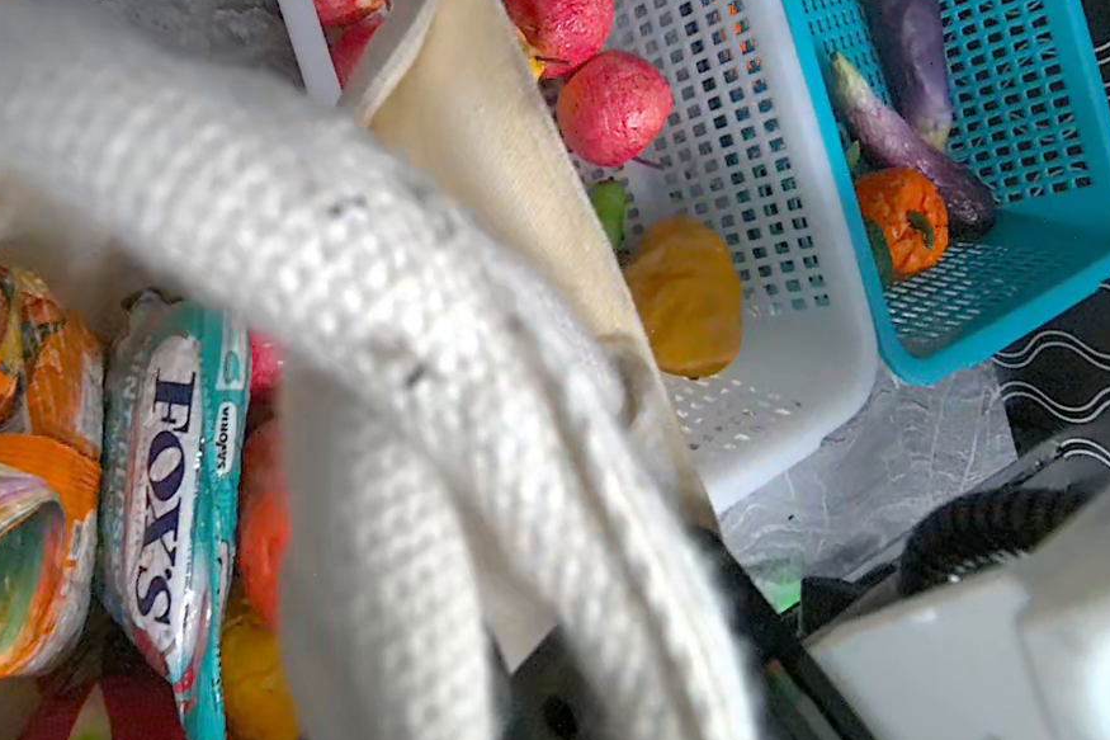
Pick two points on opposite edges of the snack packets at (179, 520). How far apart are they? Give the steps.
True size ~ 3.6 cm
Edges: (105, 516), (234, 524)
Size in pixels = sqrt((234 - 105)**2 + (524 - 516)**2) = 129 px
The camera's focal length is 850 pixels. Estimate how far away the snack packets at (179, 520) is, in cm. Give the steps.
Depth = focal length * true size / size in pixels = 850 * 3.6 / 129 = 23.7 cm
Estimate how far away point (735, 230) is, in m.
0.49
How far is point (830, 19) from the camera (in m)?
0.60
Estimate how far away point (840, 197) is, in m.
0.45
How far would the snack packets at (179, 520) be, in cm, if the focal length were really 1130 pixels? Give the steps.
Depth = focal length * true size / size in pixels = 1130 * 3.6 / 129 = 31.5 cm
